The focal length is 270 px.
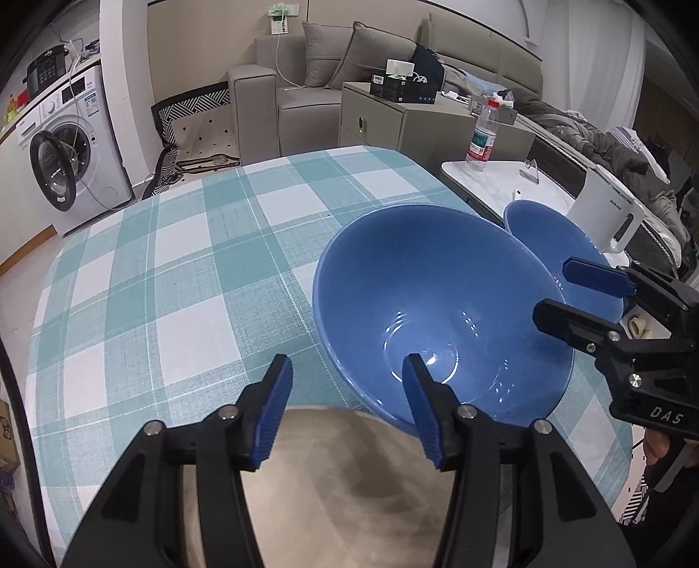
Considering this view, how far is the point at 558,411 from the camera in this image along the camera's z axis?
0.599ft

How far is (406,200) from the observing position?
1.179 ft

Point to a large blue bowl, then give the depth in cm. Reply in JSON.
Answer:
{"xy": [441, 306], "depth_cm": 20.9}

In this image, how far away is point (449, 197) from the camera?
1.242 ft

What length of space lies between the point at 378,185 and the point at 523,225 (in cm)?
21.6

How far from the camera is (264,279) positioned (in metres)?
0.254

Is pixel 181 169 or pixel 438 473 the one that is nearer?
pixel 438 473

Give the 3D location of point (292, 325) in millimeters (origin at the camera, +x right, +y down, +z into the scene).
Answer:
(-47, 31, 227)

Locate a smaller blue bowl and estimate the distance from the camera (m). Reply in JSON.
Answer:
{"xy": [551, 236], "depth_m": 0.252}

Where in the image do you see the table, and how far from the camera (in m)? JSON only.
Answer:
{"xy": [175, 271], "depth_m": 0.252}

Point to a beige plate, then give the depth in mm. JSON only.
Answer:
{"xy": [341, 476], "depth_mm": 148}

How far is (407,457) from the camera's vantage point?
0.148m

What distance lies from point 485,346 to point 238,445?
18.4 cm

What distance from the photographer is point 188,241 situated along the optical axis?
0.920 feet

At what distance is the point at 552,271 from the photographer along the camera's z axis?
0.839 ft

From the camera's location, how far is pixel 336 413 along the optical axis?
0.153 metres

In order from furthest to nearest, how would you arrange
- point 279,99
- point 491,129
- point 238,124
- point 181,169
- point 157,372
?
1. point 181,169
2. point 279,99
3. point 238,124
4. point 491,129
5. point 157,372

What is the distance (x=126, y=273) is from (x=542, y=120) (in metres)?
2.034

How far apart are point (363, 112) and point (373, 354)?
868 millimetres

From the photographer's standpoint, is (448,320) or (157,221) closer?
(448,320)

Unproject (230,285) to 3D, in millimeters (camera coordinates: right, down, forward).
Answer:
(-115, -5, 247)

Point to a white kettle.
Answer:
[612, 219]
